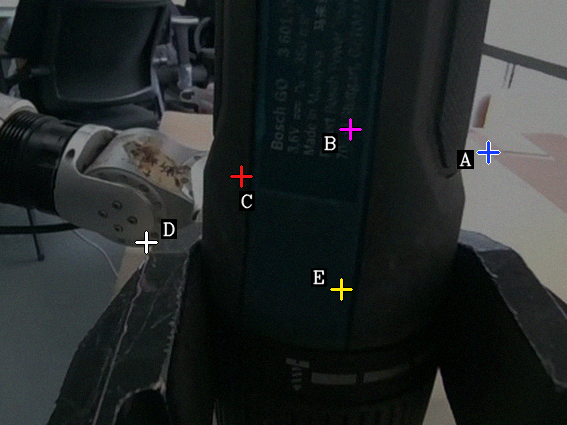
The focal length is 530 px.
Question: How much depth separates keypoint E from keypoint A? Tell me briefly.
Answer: Keypoint A is 59.2 cm farther back.

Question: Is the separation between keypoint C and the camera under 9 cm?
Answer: Yep

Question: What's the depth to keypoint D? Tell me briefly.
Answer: It's about 29.1 cm away.

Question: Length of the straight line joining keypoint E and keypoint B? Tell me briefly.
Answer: ~2.1 cm

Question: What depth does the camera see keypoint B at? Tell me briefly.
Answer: Roughly 6.1 cm from the viewpoint.

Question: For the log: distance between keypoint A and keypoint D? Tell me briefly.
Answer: About 50.6 cm, straight-line.

